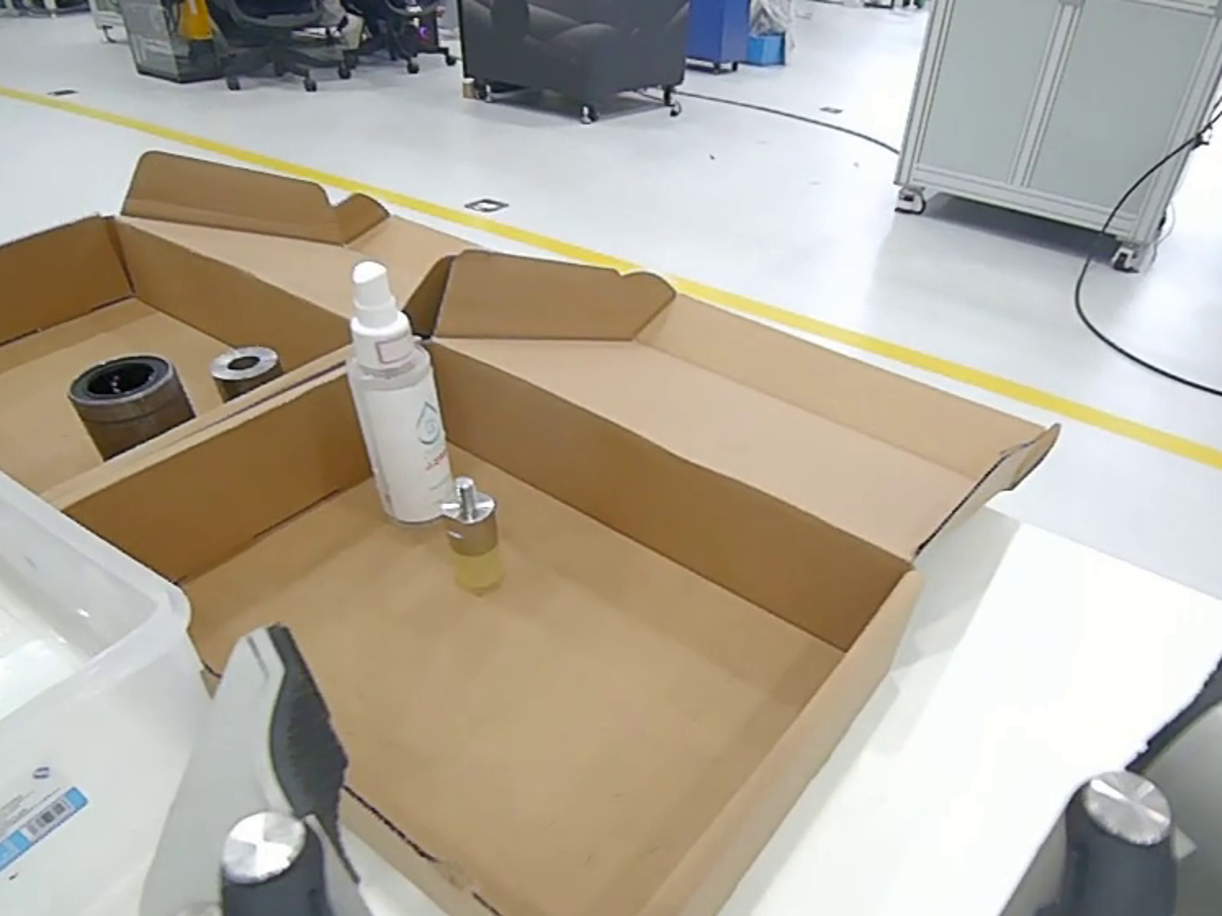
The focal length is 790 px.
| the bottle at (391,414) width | 4cm |
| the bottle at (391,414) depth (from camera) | 40cm |
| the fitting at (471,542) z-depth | 40cm |
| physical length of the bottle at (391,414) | 14cm |
